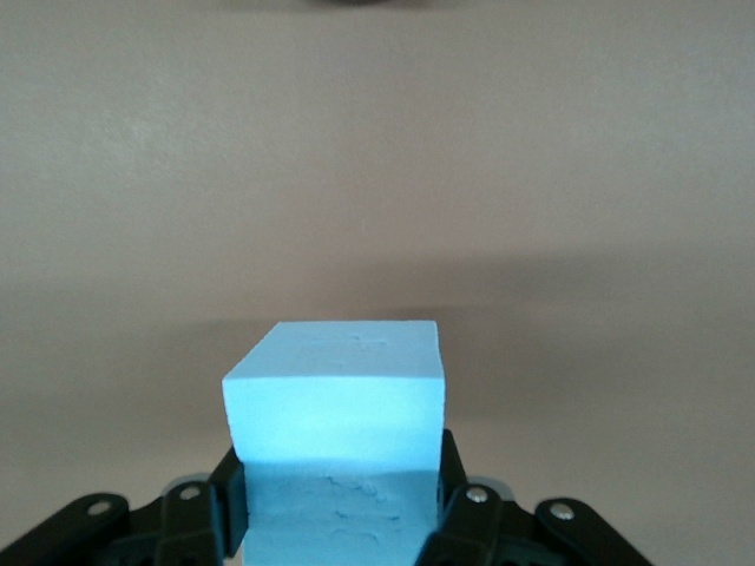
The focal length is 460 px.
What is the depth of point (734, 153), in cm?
26.8
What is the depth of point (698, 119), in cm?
26.3
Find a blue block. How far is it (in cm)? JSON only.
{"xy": [334, 403], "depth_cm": 12.8}
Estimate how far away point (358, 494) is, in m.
0.134
